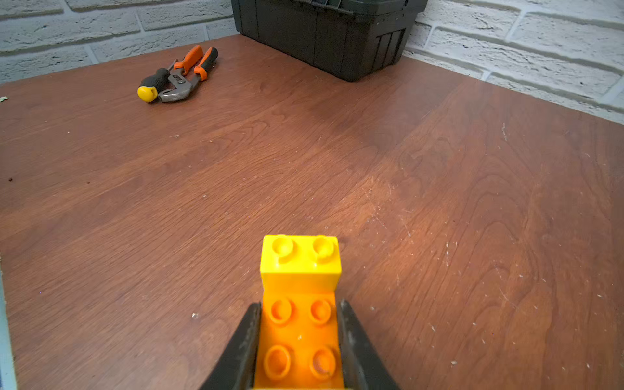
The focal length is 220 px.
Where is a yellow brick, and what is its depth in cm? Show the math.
Pixel: (300, 262)
Edge pixels: (260, 263), (340, 264)
Size in pixels = √((340 - 260)² + (264 - 263)²) = 80 px
True size ≈ 3.1 cm
Depth = focal length × true size / size in pixels = 220 × 3.1 / 80 = 8.5 cm
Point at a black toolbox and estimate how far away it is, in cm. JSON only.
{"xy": [347, 37], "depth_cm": 36.6}
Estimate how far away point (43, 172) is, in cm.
21.8
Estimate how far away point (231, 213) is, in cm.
19.9
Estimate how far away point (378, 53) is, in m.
0.409
